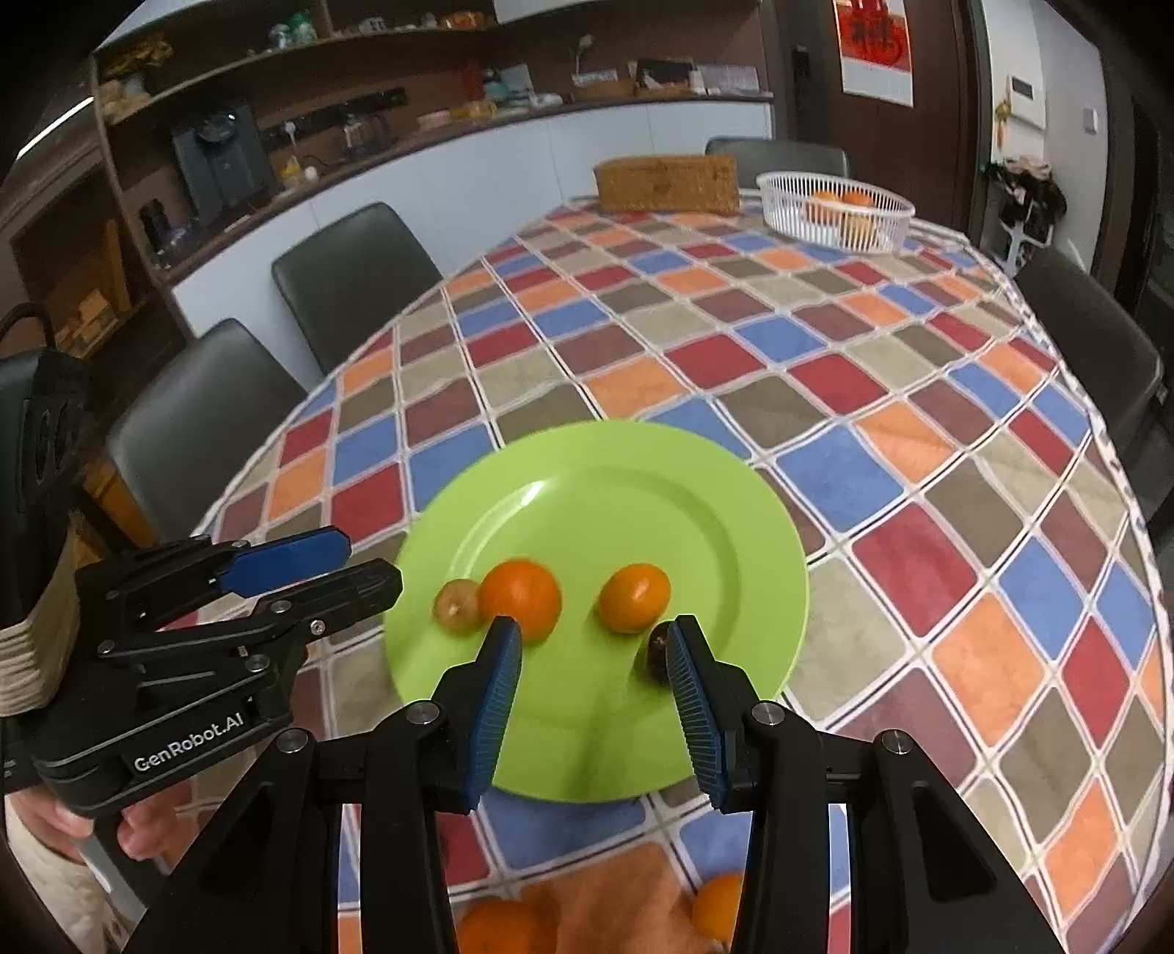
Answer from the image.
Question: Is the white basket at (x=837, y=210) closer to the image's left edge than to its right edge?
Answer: No.

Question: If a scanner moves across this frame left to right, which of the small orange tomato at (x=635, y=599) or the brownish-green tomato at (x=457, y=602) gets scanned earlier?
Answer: The brownish-green tomato.

